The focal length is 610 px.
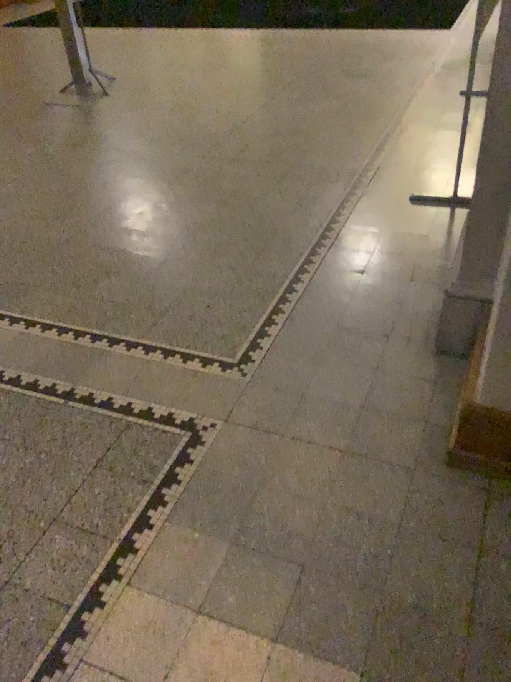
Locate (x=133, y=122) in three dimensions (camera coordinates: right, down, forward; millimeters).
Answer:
(-928, -1657, 4576)

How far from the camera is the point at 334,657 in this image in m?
1.36

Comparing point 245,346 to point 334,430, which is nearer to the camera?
point 334,430

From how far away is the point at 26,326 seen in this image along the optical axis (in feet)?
8.16

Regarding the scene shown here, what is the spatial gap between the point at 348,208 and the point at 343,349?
117 centimetres

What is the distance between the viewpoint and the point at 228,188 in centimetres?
344

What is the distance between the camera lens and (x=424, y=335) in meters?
2.26

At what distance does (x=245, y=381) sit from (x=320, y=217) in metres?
1.29

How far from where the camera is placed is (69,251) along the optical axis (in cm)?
297

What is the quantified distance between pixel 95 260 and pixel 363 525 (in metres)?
1.85

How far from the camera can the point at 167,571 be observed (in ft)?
5.13

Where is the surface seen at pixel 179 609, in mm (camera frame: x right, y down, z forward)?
(-185, 647, 1481)

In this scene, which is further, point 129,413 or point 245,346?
point 245,346

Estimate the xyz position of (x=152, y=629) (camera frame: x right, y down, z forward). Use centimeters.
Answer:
(-24, 68, 144)

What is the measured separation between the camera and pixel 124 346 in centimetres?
233

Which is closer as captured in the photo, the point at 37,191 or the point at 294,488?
the point at 294,488

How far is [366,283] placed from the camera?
257cm

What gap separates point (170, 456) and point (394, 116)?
10.7ft

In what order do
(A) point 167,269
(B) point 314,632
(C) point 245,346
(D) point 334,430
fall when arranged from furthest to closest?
(A) point 167,269, (C) point 245,346, (D) point 334,430, (B) point 314,632

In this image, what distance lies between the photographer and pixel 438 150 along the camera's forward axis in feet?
12.0

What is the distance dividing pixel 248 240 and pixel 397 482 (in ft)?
5.10

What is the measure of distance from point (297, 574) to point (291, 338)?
3.17 ft

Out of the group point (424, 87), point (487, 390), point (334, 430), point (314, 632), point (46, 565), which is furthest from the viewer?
point (424, 87)
